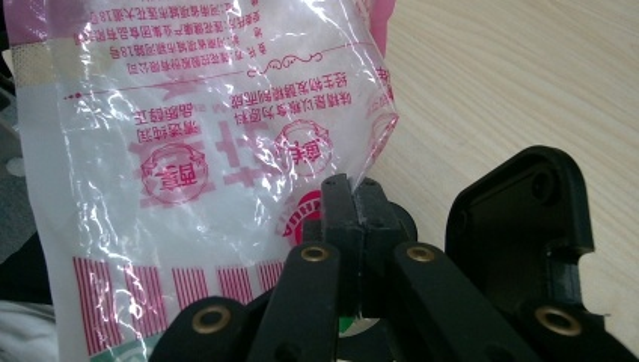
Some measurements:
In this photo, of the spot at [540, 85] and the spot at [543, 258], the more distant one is the spot at [540, 85].
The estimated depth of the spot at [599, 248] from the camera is 21.6 centimetres.
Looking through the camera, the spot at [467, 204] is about 13.2 centimetres away.
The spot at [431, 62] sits 28.2 centimetres from the camera.
